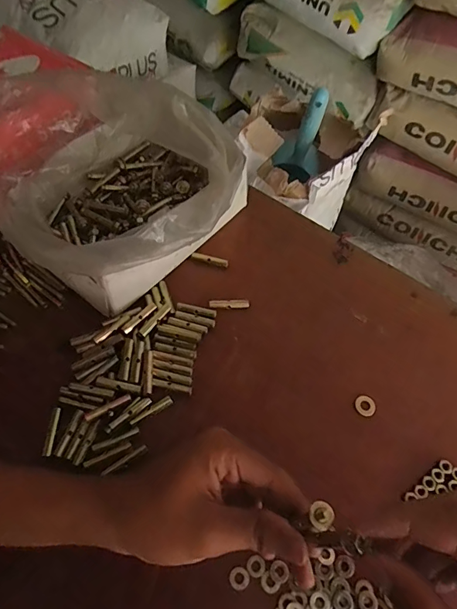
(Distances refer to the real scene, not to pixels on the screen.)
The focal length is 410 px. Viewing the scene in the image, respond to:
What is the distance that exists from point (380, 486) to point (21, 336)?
0.313 m

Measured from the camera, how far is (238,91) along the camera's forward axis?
1.037 metres

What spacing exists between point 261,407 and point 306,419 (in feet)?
0.126

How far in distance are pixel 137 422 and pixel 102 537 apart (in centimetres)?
8.7

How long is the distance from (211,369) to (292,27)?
81.8 cm

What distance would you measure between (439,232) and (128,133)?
33.22 inches

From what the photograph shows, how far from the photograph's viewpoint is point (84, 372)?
13.16 inches

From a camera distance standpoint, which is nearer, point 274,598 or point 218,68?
point 274,598

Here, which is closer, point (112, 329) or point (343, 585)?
point (343, 585)

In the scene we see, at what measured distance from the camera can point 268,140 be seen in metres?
0.617

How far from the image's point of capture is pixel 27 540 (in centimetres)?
25.9

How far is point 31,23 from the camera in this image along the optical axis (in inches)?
31.07

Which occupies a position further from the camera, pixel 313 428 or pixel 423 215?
pixel 423 215

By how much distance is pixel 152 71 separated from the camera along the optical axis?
0.847 m

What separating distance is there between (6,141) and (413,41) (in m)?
0.757

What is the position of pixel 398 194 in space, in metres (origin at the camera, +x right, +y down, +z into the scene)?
(0.401, -0.259, 0.966)

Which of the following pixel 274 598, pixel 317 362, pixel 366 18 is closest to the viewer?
pixel 274 598

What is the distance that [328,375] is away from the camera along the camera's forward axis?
361 millimetres

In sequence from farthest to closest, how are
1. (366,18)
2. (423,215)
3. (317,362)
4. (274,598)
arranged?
1. (423,215)
2. (366,18)
3. (317,362)
4. (274,598)

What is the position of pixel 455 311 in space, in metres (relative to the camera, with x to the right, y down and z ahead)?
(0.222, 0.007, 0.401)

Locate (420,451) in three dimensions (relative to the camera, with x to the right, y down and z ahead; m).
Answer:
(0.155, 0.118, 0.330)

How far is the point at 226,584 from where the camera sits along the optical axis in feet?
0.918

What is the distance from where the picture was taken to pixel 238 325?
1.229 feet
